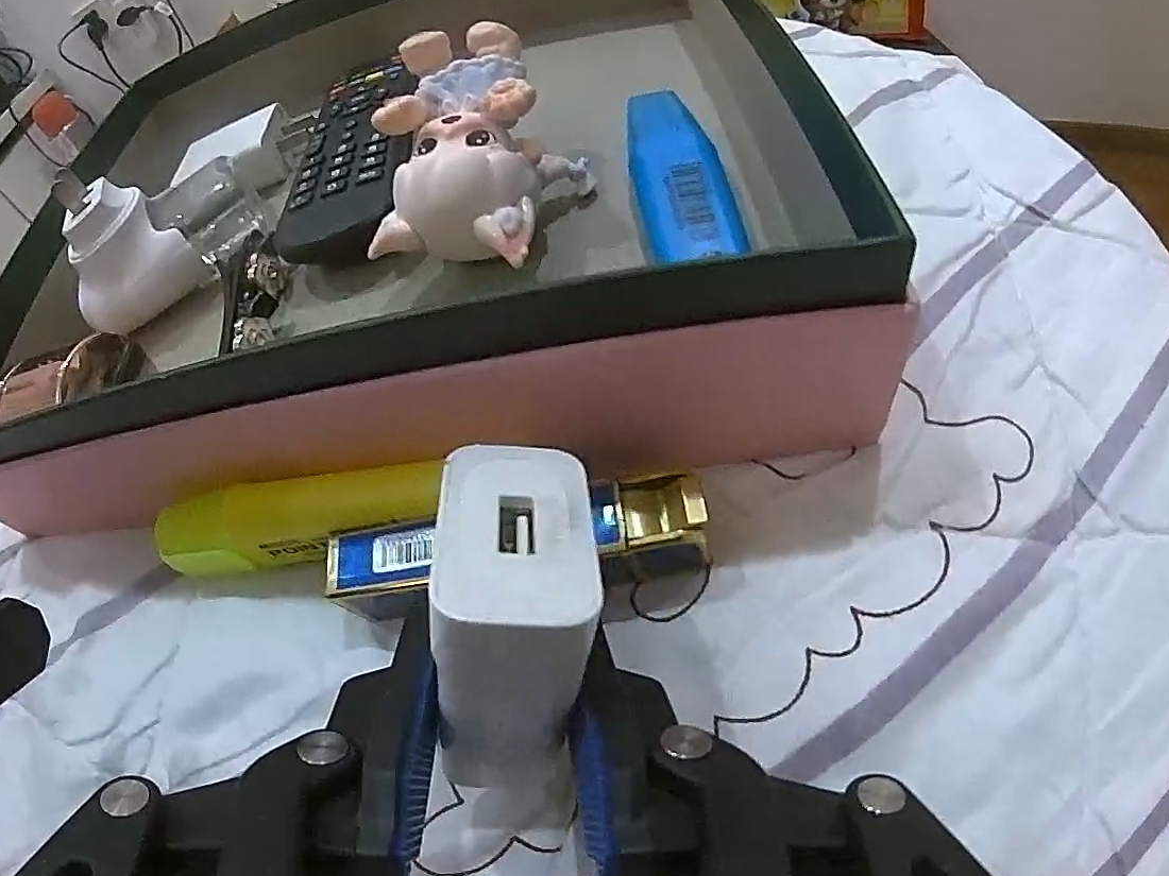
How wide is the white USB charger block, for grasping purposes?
2 cm
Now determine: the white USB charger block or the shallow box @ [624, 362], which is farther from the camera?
The shallow box
